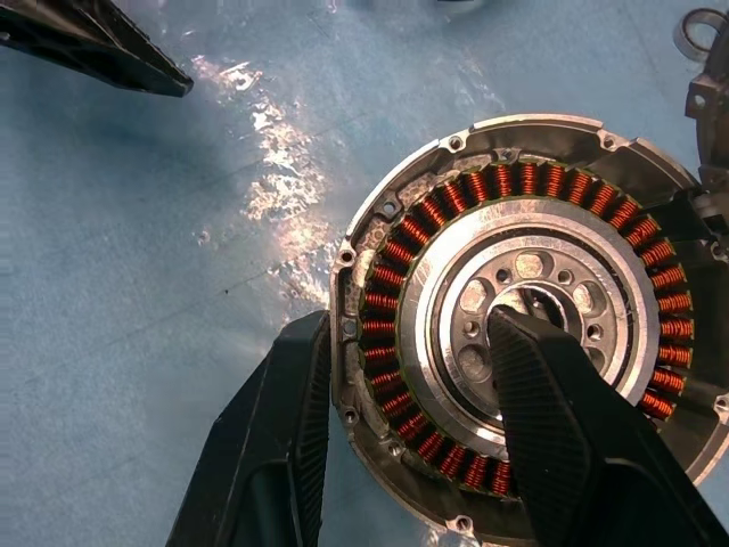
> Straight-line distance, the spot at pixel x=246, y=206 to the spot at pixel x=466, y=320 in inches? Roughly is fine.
About 3 in.
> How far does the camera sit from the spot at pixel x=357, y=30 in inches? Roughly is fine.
It's roughly 6 in from the lens.
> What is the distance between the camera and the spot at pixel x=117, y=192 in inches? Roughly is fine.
About 6 in.
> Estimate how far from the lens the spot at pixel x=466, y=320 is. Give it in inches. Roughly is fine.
That's 4 in.
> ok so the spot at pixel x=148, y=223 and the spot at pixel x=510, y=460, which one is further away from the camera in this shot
The spot at pixel x=148, y=223 is further away.
